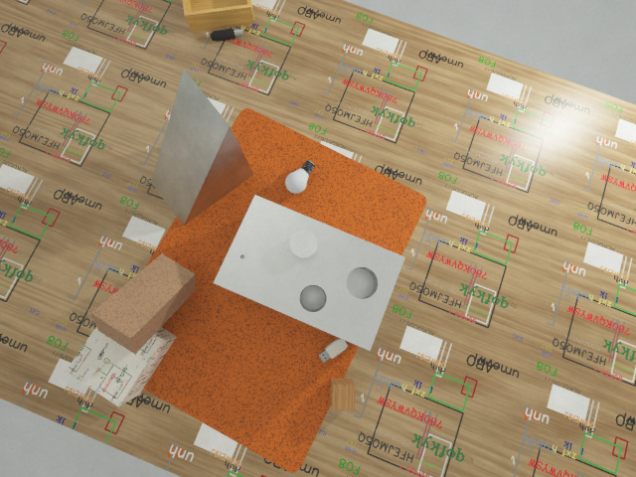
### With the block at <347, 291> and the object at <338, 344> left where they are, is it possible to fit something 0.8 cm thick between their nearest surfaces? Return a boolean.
false

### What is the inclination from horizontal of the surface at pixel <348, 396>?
about 0°

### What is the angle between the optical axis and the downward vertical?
about 9°

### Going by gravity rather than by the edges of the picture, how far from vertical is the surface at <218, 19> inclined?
about 0°

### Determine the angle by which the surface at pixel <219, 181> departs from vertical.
about 0°

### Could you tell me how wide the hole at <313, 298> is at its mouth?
about 3.1 cm

